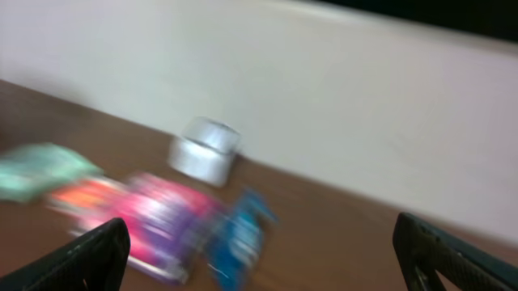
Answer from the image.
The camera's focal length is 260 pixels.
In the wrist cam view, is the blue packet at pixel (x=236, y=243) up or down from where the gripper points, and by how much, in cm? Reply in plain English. In the end effector frame, the vertical misalignment between the approach axis and the blue packet at pixel (x=236, y=243) is 21.6 centimetres down.
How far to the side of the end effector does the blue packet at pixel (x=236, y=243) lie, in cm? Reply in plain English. Compared with the fingertips, the blue packet at pixel (x=236, y=243) sits off to the side by 3.0 centimetres to the left.
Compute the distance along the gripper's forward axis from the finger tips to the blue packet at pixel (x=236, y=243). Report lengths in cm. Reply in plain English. Counting only the direction the gripper points, the blue packet at pixel (x=236, y=243) is ahead of the jaw tips by 21.2 centimetres.
